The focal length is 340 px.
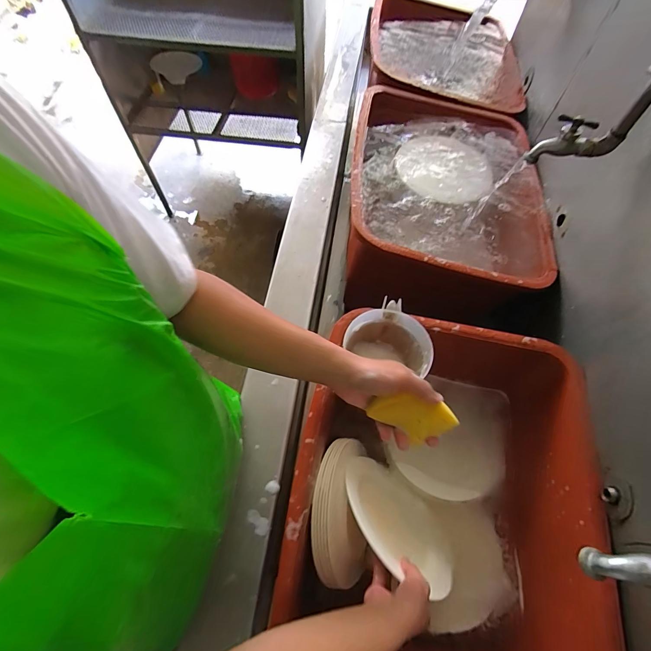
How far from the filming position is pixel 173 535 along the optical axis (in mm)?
230

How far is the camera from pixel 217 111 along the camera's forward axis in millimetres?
1522

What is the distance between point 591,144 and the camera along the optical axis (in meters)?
0.547

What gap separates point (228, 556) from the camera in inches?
19.70

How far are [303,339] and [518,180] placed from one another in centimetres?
69.4

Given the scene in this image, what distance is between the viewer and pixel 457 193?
78.2cm

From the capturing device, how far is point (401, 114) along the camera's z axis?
0.909 m

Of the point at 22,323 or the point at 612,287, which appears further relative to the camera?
the point at 612,287

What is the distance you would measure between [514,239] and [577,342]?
252mm

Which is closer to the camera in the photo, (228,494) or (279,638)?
(279,638)

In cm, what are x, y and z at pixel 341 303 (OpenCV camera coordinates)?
(4.4, -5.7, 93.0)

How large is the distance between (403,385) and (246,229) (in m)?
1.581

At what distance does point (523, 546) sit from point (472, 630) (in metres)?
0.164

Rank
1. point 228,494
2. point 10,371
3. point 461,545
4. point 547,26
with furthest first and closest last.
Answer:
point 547,26, point 461,545, point 228,494, point 10,371

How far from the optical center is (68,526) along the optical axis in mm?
143

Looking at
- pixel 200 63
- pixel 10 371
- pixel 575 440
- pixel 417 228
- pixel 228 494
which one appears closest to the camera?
pixel 10 371

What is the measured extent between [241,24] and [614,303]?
4.778ft

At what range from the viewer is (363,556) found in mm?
576

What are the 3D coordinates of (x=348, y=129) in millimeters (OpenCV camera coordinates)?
(74, -626, 1122)

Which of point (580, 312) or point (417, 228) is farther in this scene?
point (417, 228)

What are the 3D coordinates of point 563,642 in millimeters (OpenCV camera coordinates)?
(341, 454, 463)

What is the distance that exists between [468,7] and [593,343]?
4.124 feet

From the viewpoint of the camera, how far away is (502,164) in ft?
2.705
